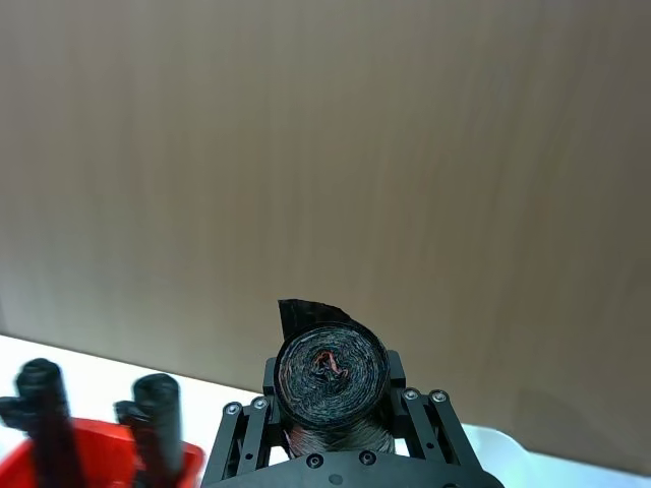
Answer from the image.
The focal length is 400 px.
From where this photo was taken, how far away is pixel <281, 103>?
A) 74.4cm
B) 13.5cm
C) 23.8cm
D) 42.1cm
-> D
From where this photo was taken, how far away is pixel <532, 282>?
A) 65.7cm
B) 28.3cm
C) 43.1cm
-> C
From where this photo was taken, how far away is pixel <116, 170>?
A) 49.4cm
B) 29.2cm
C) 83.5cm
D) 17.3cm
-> A
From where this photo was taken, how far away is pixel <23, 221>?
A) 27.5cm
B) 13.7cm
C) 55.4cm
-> C
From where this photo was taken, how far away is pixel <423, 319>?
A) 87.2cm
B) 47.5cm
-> B
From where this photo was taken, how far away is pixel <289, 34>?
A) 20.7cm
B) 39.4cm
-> B
